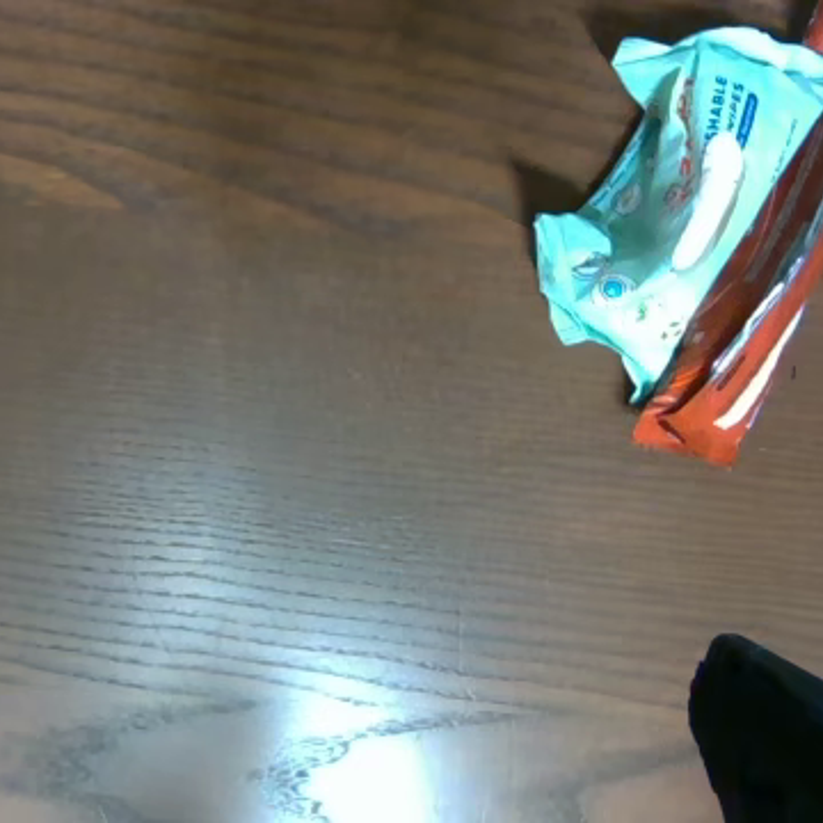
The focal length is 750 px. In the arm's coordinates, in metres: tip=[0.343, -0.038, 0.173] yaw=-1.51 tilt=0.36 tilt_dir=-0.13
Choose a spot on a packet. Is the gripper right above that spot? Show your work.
Packet: pixel (732, 90)
Spot straight below the gripper: (297, 453)
Offset right in the image ~ 0.133 m
Offset up in the image ~ 0.120 m
Image right, in the arm's axes = (cos(yaw), sin(yaw)) = (cos(-1.51), sin(-1.51)) = (0.061, -0.998)
Image up, in the arm's axes = (-sin(yaw), cos(yaw)) = (0.998, 0.061)
Move = offset right * image right + offset up * image up = 0.133 * (0.061, -0.998) + 0.120 * (0.998, 0.061) = (0.128, -0.125) m
Goal = tip + move = (0.343, -0.038) + (0.128, -0.125) = (0.471, -0.163) m
Distance to move = sqrt(0.128**2 + (-0.125)**2) = 0.179 m
Lined up (within 0.02 m)? 0.179 >= 0.02, so no
